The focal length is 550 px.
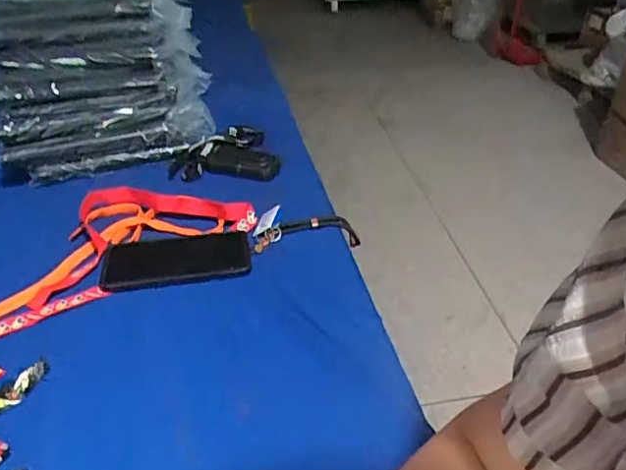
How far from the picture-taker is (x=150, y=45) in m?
0.81

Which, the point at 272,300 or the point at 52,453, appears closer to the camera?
the point at 52,453

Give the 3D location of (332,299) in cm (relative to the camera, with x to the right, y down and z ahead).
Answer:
(2.1, 7.0, 60.1)

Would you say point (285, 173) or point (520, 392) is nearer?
point (520, 392)

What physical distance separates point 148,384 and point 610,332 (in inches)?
15.04

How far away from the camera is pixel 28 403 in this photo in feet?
1.59

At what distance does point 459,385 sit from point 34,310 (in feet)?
3.68

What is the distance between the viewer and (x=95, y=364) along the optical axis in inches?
20.26

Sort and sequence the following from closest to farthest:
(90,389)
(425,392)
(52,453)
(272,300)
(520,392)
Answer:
(520,392) → (52,453) → (90,389) → (272,300) → (425,392)

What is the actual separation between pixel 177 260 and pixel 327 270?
0.19 metres

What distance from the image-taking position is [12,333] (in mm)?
555

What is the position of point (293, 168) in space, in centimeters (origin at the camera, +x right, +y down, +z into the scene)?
(-3.0, -9.9, 82.4)

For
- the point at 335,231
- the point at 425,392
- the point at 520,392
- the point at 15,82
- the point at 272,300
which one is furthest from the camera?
the point at 425,392

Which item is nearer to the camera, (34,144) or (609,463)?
(609,463)

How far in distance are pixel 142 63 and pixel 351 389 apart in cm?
56.9

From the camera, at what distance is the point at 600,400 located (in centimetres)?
25.8

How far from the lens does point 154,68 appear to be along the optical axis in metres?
0.81

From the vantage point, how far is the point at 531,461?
31.5 centimetres

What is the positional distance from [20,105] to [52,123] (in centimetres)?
4.8

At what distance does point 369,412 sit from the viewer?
1.584 feet

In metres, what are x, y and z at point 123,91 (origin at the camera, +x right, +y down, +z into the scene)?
(-0.284, -0.214, 0.817)

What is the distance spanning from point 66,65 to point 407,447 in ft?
2.21

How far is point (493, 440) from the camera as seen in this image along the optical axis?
1.120ft
